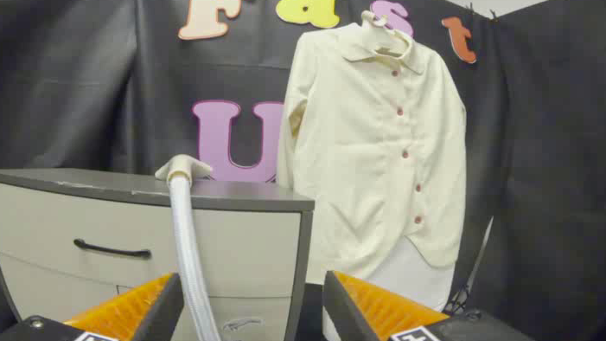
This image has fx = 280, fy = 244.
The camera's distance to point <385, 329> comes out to 0.091 metres.
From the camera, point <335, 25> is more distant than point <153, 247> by 0.578 metres.
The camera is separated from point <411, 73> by 0.577 metres.
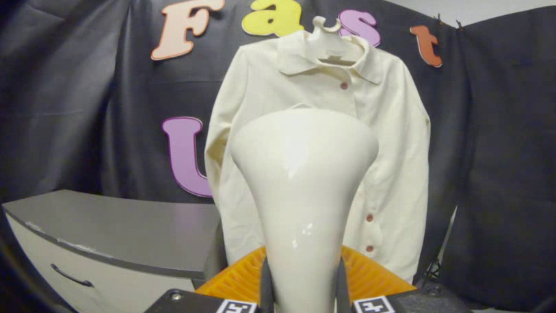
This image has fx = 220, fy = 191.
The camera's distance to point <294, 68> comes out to 0.371 metres.
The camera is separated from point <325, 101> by 0.374 metres.
